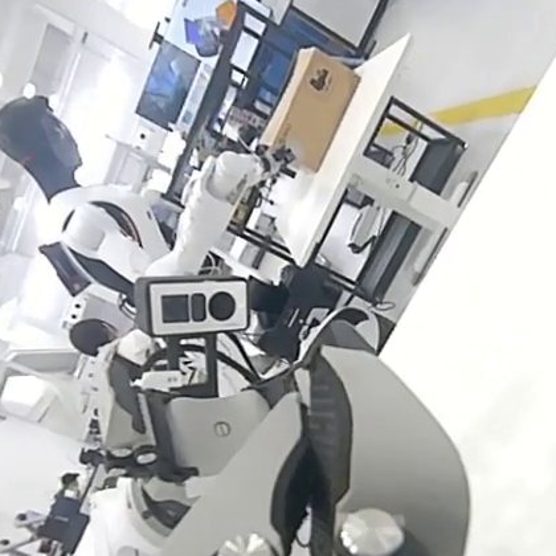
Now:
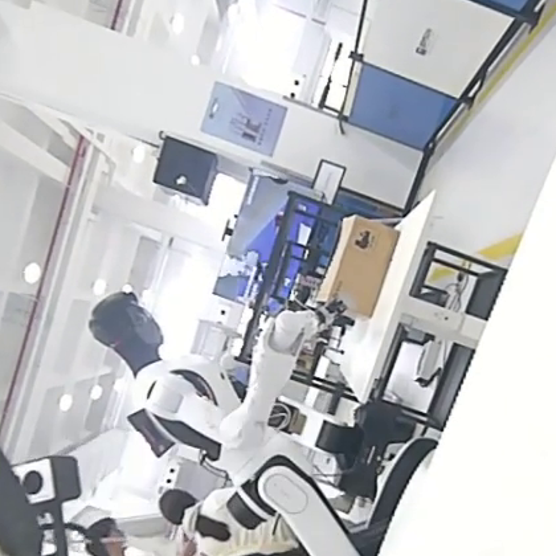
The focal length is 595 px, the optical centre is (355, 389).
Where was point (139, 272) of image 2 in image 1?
[45, 69]
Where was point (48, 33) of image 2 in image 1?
out of view
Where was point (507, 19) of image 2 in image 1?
out of view
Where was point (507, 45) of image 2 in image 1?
out of view
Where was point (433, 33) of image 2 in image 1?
out of view
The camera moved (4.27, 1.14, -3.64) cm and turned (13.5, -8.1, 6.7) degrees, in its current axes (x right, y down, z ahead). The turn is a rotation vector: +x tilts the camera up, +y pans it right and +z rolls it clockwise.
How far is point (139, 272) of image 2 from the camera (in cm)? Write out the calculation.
Same point in image 1: (45, 69)
Lens distortion: small
Without the rotation = (45, 69) rotated by (-13.5, 8.1, -6.7) degrees = (143, 272)
Parallax in x = 143 - 139 = 4 px, too small to triangulate
Depth ≈ 522.2 cm
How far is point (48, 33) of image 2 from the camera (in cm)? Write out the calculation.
Same point in image 1: out of view, so can't triangulate
Depth ≈ 345.0 cm
